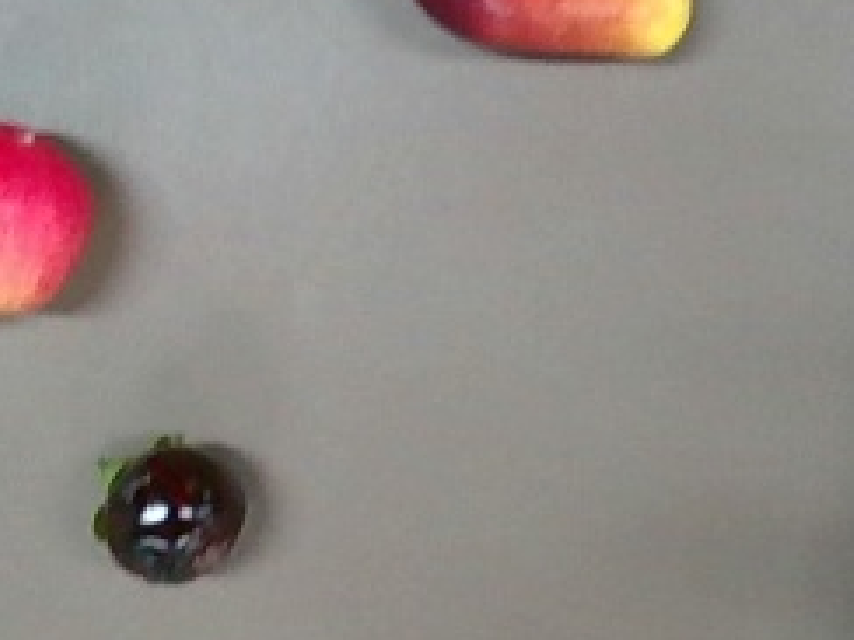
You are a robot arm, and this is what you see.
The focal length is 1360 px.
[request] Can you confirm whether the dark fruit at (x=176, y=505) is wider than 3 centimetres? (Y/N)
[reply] Y
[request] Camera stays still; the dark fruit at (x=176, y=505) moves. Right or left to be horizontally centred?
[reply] right
